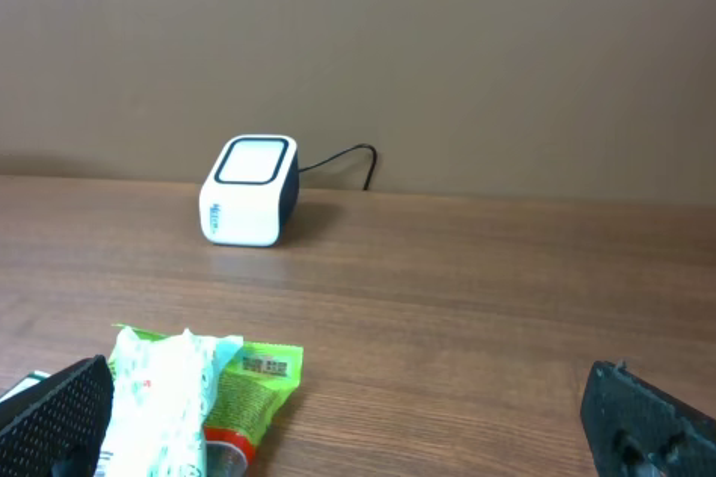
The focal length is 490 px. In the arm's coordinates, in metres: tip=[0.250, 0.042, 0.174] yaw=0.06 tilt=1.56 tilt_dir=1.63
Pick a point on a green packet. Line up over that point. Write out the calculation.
Green packet: pixel (259, 379)
Going straight down, the gripper lands: below the picture
Gap right in the picture ≈ -0.065 m
Gap up in the picture ≈ 0.169 m
Picture right, in the arm's axes = (cos(yaw), sin(yaw)) = (cos(0.06), sin(0.06)) = (0.998, 0.060)
Picture up, in the arm's axes = (-sin(yaw), cos(yaw)) = (-0.060, 0.998)
Move = gap right × picture right + gap up × picture up = -0.065 × (0.998, 0.060) + 0.169 × (-0.060, 0.998) = (-0.075, 0.165) m
Goal = tip + move = (0.250, 0.042) + (-0.075, 0.165) = (0.175, 0.207) m
Length of the move = √((-0.075)² + 0.165²) = 0.181 m
Lined up to begin with (within 0.02 m)? 0.181 ≥ 0.02, so no
